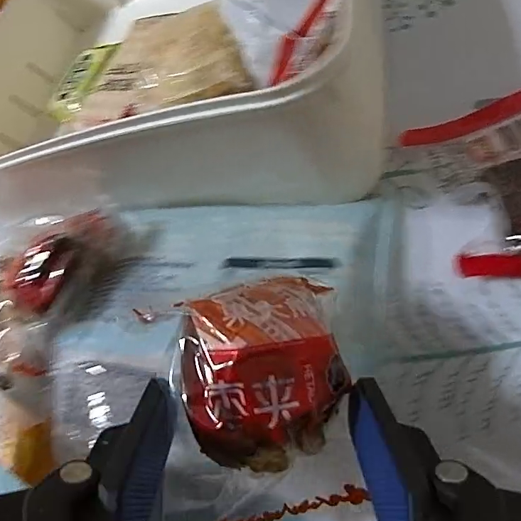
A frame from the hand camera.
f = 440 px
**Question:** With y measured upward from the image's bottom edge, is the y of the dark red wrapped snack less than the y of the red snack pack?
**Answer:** No

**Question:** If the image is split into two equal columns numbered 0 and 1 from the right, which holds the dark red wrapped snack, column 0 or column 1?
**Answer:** Column 1

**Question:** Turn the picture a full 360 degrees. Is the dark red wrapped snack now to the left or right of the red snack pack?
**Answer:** Left

